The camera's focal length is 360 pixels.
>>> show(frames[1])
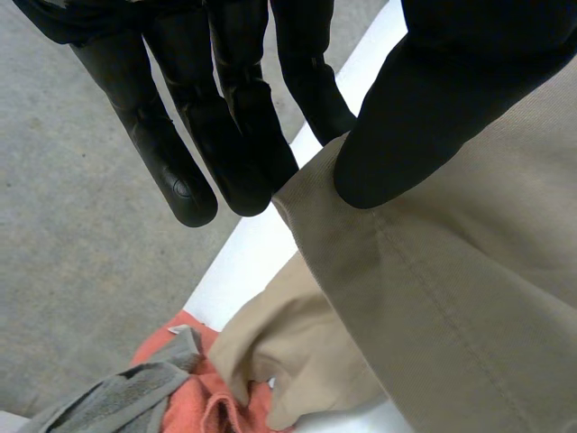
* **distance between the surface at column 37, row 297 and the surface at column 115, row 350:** 170 millimeters
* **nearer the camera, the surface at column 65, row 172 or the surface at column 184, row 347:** the surface at column 184, row 347
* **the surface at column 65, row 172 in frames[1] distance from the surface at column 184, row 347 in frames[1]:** 390 millimeters
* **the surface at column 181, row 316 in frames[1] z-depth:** 629 millimeters
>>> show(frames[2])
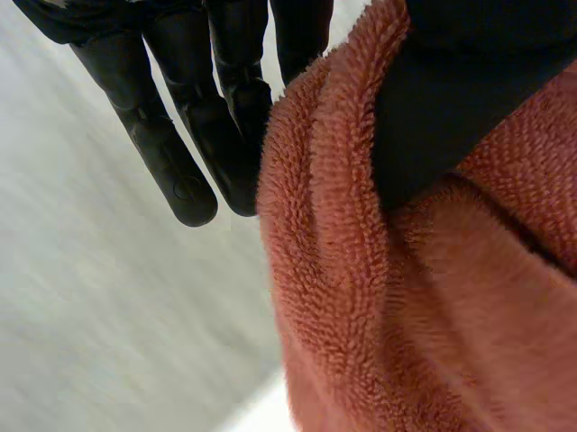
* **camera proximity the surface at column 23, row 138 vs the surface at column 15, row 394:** the surface at column 15, row 394
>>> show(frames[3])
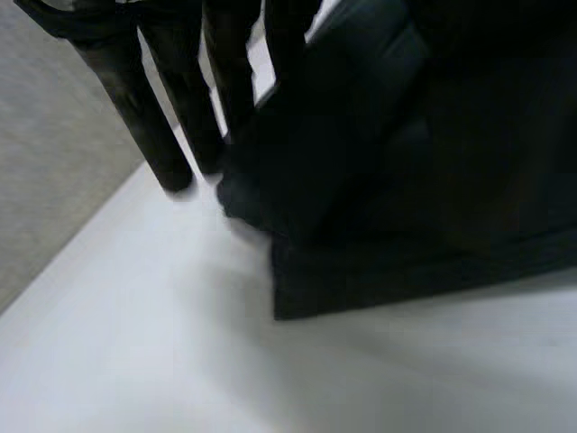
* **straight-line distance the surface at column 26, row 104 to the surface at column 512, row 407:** 600 millimeters
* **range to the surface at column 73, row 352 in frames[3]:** 263 millimeters
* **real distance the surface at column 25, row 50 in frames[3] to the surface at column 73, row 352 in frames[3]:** 431 millimeters
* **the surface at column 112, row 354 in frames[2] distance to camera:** 471 millimeters
